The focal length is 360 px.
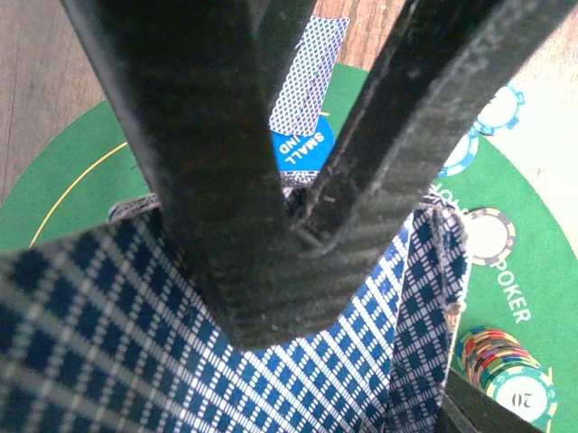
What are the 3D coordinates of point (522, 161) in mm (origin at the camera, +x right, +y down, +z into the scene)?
(159, -40, 243)

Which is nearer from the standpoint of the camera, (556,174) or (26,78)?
(556,174)

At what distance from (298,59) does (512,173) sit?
16.7 cm

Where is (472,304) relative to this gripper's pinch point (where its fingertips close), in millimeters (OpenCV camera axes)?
(127, 25, 154)

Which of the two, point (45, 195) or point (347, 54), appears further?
point (45, 195)

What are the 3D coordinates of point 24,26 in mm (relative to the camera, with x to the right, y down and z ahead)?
(-204, -147, 266)

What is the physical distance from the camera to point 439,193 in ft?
0.81

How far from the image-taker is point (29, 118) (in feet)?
0.89

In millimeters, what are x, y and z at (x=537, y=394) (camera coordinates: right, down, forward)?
(141, 101, 201)

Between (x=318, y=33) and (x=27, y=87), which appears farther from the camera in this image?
(x=27, y=87)

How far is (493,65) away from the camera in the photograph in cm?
3.3

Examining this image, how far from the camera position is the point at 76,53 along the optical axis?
0.867 ft

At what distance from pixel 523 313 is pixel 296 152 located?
19.6 centimetres

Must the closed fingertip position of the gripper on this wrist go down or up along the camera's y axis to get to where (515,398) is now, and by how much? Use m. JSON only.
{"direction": "down", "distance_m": 0.069}

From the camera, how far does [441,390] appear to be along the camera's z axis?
62mm

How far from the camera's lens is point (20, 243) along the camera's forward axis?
0.28 meters

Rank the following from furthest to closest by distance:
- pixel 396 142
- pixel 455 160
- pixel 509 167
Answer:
pixel 509 167, pixel 455 160, pixel 396 142

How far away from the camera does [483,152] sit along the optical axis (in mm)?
242

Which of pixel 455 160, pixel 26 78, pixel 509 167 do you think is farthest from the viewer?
pixel 26 78

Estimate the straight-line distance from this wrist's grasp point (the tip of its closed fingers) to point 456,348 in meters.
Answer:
0.20

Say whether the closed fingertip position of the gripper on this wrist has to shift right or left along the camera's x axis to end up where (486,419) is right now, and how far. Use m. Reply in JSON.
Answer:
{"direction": "right", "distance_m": 0.029}

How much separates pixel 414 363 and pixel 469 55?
0.165 feet

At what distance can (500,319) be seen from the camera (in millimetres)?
248

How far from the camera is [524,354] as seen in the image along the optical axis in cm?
21.3

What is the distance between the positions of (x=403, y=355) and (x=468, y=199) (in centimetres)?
21.2

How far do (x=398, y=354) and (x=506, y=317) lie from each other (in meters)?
0.23
